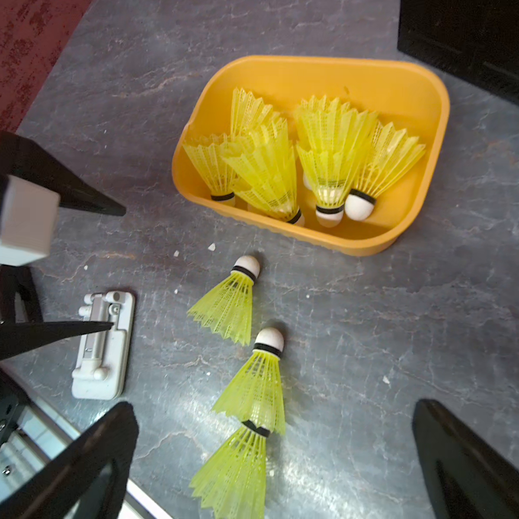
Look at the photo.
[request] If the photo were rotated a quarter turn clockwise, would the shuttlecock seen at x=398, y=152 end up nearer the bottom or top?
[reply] bottom
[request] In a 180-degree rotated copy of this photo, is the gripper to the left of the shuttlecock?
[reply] no
